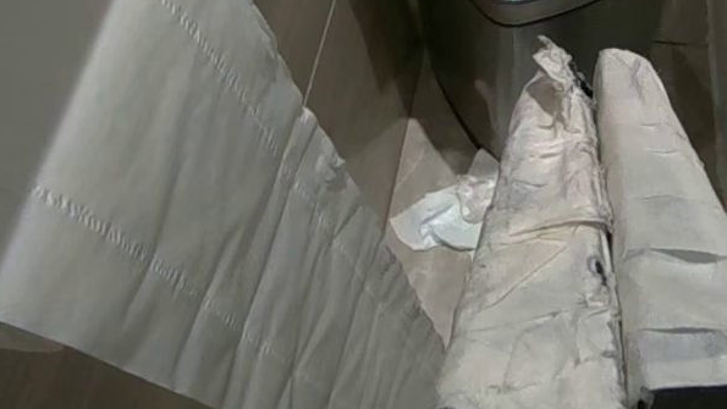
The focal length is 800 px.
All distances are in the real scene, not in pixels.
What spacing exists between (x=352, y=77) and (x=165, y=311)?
464mm

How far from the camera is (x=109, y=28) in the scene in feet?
0.584

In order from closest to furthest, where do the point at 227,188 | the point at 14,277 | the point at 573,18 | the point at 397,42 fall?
the point at 14,277
the point at 227,188
the point at 573,18
the point at 397,42

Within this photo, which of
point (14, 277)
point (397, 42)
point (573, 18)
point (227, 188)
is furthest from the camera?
point (397, 42)

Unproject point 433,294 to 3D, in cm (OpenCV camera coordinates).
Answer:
(6.9, 8.5, 78.1)

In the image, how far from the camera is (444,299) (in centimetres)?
78.1

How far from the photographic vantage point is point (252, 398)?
0.942 feet

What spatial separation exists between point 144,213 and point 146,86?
30 millimetres

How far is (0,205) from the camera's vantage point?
16.3 cm

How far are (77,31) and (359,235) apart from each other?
193mm

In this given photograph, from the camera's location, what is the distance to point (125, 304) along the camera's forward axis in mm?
199

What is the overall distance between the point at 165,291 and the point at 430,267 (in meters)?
0.588

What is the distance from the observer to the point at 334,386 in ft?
1.237

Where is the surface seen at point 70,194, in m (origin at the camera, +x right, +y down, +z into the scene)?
(-0.057, -0.003, 0.174)

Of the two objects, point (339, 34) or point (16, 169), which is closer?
point (16, 169)

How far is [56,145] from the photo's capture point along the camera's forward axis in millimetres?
171

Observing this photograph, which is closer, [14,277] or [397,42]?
[14,277]

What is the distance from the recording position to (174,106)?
20.1cm

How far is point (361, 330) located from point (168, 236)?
19.6 centimetres

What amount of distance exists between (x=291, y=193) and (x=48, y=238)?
4.49 inches

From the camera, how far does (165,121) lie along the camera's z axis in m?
0.199

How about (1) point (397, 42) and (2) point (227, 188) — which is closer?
(2) point (227, 188)

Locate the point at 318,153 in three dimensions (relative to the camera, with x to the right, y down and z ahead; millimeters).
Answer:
(-15, -19, 290)
